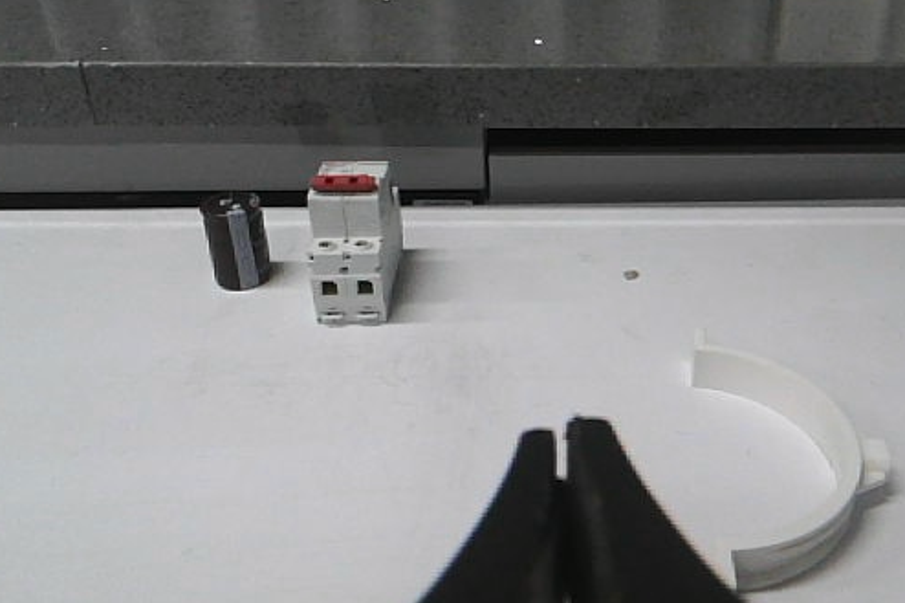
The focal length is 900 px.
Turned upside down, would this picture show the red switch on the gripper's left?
No.
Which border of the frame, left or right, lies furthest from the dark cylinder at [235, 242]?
Right.
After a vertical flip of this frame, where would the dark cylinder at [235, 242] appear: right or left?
Left.
